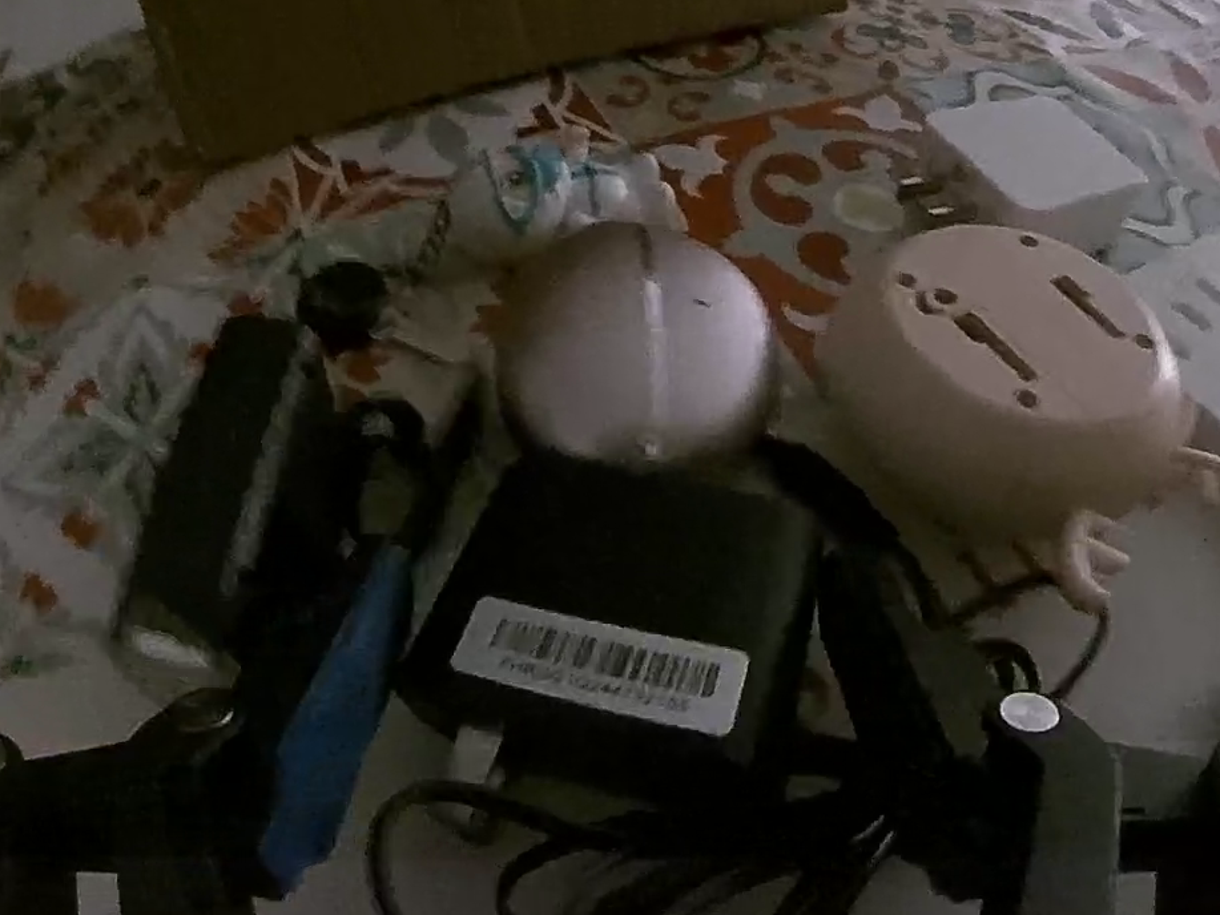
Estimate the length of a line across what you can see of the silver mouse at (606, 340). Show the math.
Physical size ≈ 5.0 cm
Edge pixels: (496, 327), (776, 362)
Apparent size = √((776 - 496)² + (362 - 327)²) = 282 px
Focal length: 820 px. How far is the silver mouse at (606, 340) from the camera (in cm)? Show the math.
Distance from the camera = focal length × physical size / apparent size = 820 × 5.0 / 282 = 14.5 cm
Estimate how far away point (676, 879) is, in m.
0.088
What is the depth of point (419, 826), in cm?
10.9
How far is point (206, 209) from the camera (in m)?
0.209
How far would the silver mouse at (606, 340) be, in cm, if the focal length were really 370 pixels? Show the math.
Distance from the camera = focal length × physical size / apparent size = 370 × 5.0 / 282 = 6.6 cm
